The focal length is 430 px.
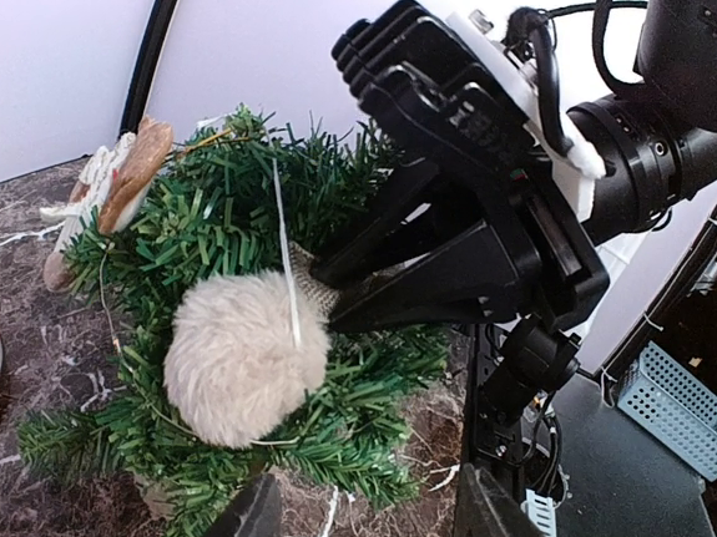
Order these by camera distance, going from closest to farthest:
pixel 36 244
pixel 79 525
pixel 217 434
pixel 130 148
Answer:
pixel 217 434 < pixel 130 148 < pixel 79 525 < pixel 36 244

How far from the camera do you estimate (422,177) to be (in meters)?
0.155

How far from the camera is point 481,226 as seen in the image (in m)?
0.139

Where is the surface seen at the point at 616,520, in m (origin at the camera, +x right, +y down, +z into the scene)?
(0.320, 0.314, 0.401)

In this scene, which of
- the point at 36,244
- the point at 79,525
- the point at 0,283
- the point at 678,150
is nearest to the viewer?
the point at 678,150

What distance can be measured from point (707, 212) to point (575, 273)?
65.4 cm

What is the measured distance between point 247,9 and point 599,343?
839 millimetres

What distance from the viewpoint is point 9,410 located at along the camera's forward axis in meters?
0.247

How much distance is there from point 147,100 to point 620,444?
1023 millimetres

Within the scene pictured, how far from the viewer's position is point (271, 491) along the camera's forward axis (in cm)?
8.4

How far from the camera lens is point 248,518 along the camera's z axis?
0.072m

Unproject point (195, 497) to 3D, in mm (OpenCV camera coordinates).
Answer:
(-56, 78, 125)

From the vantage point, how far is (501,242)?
0.135 metres

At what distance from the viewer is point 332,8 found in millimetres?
574

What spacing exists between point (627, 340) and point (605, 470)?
0.880ft

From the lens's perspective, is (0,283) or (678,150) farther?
(0,283)

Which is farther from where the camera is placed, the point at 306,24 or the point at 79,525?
the point at 306,24

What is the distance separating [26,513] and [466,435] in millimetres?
436

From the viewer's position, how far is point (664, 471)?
51.9 cm

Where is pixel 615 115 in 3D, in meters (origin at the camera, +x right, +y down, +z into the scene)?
(0.102, -0.061, 0.142)

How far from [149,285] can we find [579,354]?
2.474 ft

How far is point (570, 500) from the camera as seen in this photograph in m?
0.410

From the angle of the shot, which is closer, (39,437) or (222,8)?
(39,437)
